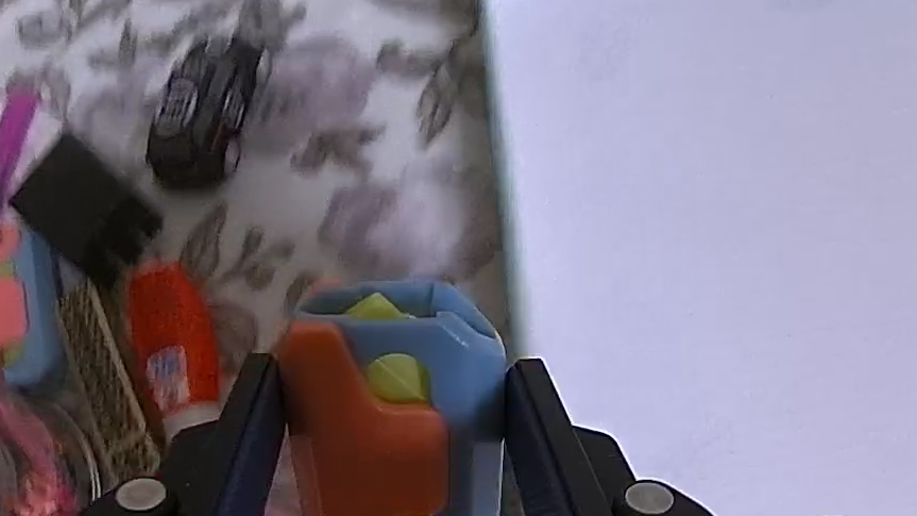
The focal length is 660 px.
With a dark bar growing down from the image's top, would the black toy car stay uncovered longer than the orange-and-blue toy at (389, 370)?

no

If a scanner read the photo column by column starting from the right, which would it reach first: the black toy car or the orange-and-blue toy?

the orange-and-blue toy

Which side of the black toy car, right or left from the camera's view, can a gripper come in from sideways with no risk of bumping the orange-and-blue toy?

left

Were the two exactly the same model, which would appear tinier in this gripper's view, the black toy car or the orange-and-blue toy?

the black toy car

